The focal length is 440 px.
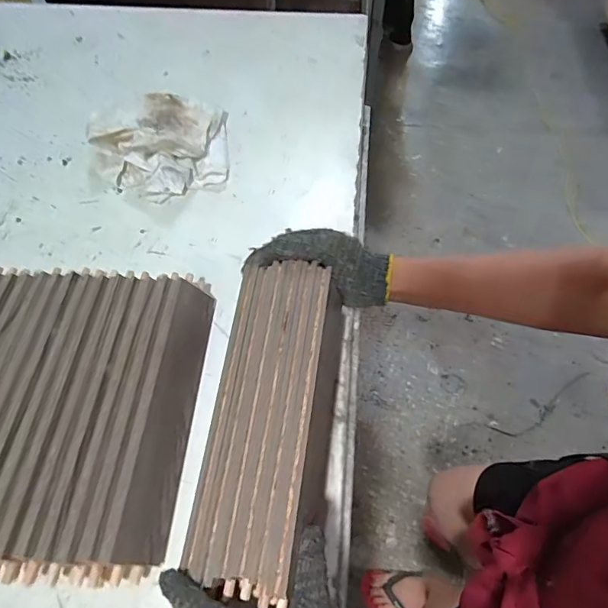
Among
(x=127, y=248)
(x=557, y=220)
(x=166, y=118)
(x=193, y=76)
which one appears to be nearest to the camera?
(x=127, y=248)

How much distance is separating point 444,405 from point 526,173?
123.7 centimetres

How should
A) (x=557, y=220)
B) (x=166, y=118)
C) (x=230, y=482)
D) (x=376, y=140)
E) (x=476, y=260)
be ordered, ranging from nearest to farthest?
(x=230, y=482) → (x=476, y=260) → (x=166, y=118) → (x=557, y=220) → (x=376, y=140)

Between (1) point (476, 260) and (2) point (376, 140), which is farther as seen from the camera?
(2) point (376, 140)

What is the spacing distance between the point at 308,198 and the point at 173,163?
0.197 metres

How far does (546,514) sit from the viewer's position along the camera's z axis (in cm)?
48.6

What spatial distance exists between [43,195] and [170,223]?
20.6cm

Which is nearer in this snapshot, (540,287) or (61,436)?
(540,287)

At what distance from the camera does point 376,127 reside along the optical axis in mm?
2164

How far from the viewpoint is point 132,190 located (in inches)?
26.45

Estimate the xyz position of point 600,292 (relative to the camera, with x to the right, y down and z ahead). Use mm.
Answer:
(244, -9, 349)

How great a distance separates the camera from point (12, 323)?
19.23 inches

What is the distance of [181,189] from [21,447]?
386 mm

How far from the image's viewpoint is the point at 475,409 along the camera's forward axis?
1356 millimetres

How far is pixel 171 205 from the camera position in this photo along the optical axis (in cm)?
65.4

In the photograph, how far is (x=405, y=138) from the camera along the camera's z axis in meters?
2.119

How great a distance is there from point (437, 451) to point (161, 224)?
1053 mm

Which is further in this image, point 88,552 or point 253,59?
point 253,59

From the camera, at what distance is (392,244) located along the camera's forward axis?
5.653ft

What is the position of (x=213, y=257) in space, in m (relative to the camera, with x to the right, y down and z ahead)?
(-0.122, -0.063, 0.605)

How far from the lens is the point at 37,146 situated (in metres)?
0.737

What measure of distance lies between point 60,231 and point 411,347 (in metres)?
1.121

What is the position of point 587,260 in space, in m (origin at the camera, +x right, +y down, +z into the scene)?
(0.240, -0.036, 0.359)
